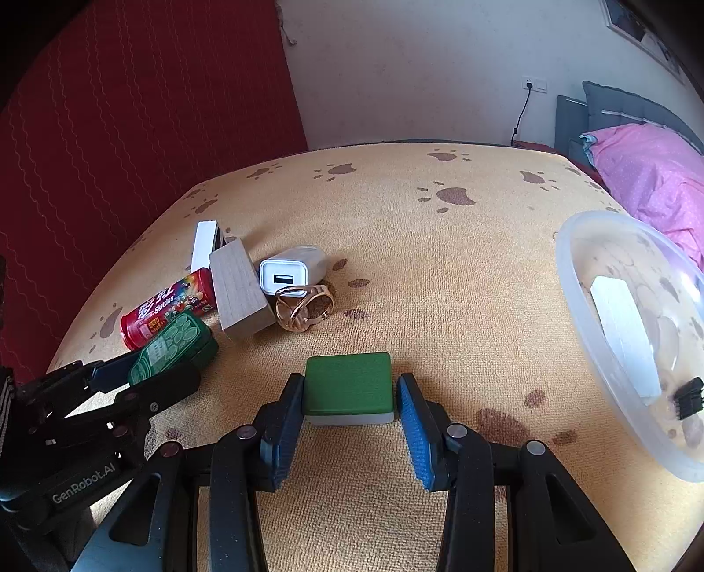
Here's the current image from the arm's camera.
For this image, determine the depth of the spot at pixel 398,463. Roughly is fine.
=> 10 centimetres
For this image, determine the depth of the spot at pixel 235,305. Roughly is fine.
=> 15 centimetres
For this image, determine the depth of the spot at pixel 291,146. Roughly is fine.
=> 114 centimetres
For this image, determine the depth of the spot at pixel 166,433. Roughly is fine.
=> 12 centimetres
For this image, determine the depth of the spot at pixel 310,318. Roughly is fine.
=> 16 centimetres
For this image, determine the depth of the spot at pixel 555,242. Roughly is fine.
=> 18 centimetres
